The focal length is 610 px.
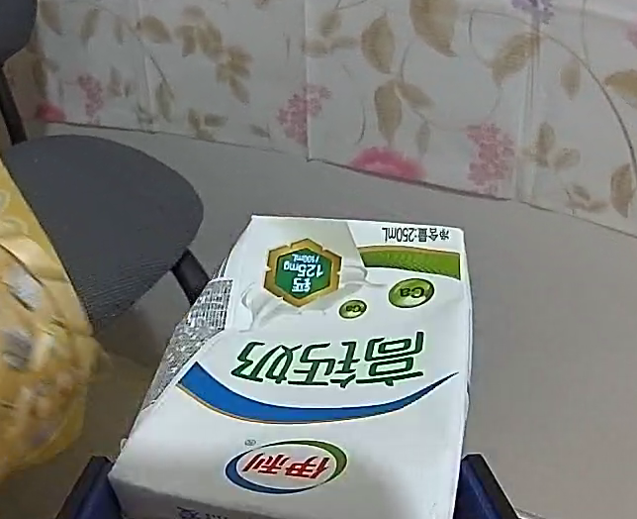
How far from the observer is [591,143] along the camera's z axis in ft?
1.58

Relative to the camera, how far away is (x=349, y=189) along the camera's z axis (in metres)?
0.62

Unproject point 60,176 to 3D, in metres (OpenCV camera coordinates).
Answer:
(-0.203, -0.069, 0.453)

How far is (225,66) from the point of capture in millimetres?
620

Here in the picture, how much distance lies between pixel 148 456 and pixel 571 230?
495 millimetres

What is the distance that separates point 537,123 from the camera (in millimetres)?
498

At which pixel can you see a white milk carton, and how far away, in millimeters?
(308,393), 127 millimeters

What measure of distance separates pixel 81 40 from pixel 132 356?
0.51 m

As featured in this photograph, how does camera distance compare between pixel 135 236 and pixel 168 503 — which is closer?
pixel 168 503

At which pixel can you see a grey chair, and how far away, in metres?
(80, 205), 0.401 metres

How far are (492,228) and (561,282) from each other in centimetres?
8.5

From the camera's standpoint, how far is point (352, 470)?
105 mm

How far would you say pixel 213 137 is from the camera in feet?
2.21

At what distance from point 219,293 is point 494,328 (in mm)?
494

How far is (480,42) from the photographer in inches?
19.24

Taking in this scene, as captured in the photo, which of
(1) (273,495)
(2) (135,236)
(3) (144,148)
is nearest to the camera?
(1) (273,495)

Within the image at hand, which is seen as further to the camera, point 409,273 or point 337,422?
point 409,273

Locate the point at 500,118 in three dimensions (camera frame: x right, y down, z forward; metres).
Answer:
(0.160, -0.125, 0.512)

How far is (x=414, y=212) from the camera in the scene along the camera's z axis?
0.60 metres
